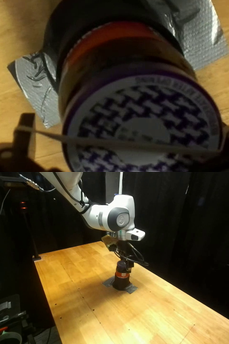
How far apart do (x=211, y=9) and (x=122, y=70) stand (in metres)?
0.156

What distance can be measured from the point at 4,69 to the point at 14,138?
0.459ft

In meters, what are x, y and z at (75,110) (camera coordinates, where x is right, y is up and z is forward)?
(-0.016, -0.010, 0.121)

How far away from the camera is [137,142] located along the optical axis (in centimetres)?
12.8

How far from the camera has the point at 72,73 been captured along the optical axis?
0.489 feet

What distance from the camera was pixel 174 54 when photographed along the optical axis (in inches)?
5.65

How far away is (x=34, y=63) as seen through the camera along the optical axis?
249mm

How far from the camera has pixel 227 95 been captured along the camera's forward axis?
283 mm

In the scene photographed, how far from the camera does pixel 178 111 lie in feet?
0.411

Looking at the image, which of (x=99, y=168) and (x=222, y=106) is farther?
(x=222, y=106)

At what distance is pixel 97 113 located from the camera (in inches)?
4.80

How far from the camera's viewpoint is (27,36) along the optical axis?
0.785 feet

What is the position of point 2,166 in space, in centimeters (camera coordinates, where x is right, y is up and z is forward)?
(-3.9, -2.8, 10.3)

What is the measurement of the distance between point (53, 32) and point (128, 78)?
0.434 feet

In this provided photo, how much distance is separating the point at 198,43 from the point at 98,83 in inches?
6.32

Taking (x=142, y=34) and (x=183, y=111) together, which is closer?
(x=183, y=111)

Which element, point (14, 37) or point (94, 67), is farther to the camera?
point (14, 37)

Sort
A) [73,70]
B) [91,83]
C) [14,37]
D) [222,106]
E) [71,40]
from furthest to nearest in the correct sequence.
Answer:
[222,106] > [14,37] > [71,40] > [73,70] > [91,83]

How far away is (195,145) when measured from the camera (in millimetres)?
133

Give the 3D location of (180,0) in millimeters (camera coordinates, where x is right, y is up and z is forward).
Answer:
(49, 65, 243)

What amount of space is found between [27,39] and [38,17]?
0.020 metres

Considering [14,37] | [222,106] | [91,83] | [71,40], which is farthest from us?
[222,106]
